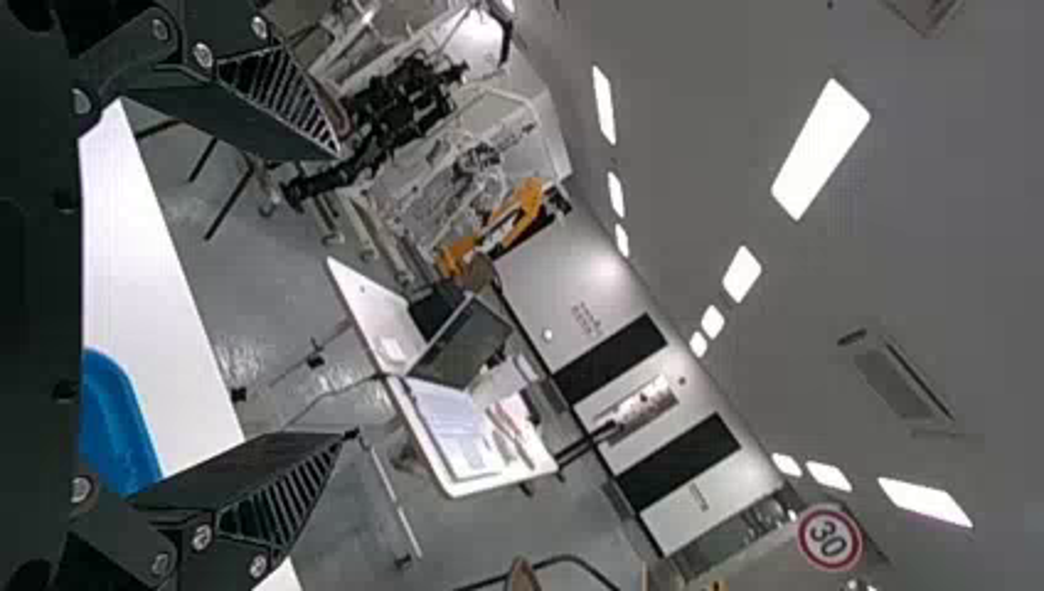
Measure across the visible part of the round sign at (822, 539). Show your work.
True size: about 46.3 cm
Endpoints: (799, 539), (860, 539)
Size in the image = 860 - 799 = 61 px
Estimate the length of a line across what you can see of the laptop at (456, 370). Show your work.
True size: about 34.1 cm
Endpoints: (451, 471), (460, 304)
Size in the image = sqrt((460 - 451)^2 + (471 - 304)^2) = 167 px
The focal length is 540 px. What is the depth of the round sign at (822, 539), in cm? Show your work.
Depth = focal length * true size / size in the image = 540 * 46.3 / 61 = 409.9 cm
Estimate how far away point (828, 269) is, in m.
3.67
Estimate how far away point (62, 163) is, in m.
0.08
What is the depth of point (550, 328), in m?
8.12
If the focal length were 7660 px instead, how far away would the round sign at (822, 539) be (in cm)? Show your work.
Depth = focal length * true size / size in the image = 7660 * 46.3 / 61 = 5814.1 cm
